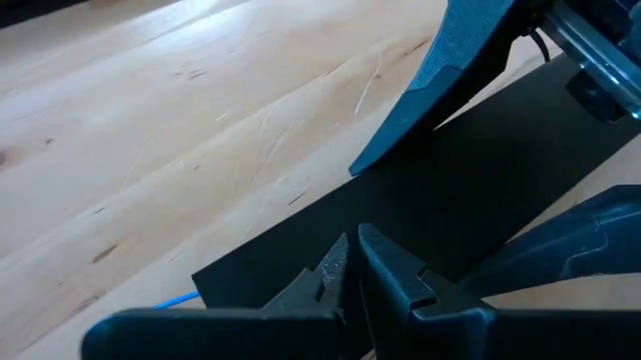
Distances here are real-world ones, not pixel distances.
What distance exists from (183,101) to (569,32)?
0.193m

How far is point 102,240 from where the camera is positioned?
16.3 cm

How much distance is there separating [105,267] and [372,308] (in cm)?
14.1

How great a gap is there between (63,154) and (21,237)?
47 millimetres

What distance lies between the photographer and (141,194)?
0.175 m

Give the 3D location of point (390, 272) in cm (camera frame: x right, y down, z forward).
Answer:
(1.5, 1.9, 7.0)

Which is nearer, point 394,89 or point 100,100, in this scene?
point 100,100

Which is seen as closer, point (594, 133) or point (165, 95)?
point (594, 133)

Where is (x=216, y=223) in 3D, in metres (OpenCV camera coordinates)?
(-0.057, 0.022, 0.174)

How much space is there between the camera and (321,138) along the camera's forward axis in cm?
20.6

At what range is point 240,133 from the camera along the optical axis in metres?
0.199

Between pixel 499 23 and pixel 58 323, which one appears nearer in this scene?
pixel 499 23

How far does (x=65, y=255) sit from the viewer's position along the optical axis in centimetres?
15.7

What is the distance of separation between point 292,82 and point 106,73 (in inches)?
4.63

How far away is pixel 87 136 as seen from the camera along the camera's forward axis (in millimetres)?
184

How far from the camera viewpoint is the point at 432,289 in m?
0.064

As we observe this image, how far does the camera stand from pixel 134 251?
0.163 m

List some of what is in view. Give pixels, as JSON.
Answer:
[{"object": "thin blue wire", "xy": [176, 300]}]
